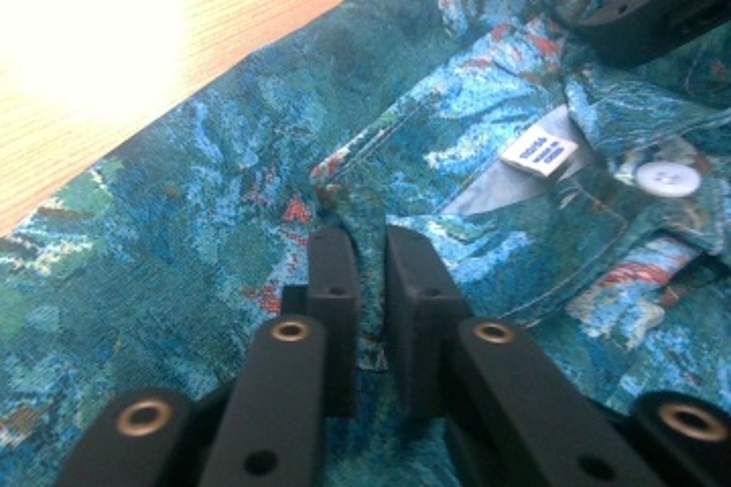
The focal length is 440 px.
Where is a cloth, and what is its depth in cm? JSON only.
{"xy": [352, 128], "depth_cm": 12.0}
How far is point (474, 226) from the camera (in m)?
0.10
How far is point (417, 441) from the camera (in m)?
0.08
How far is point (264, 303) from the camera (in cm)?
9.7
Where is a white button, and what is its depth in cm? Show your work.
Position in the image: (671, 179)
Edge pixels: (636, 178), (699, 178)
Size in pixels = 699 - 636 = 63 px
Real size ~ 1.4 cm
Depth = focal length * real size / size in pixels = 440 * 1.4 / 63 = 9.8 cm
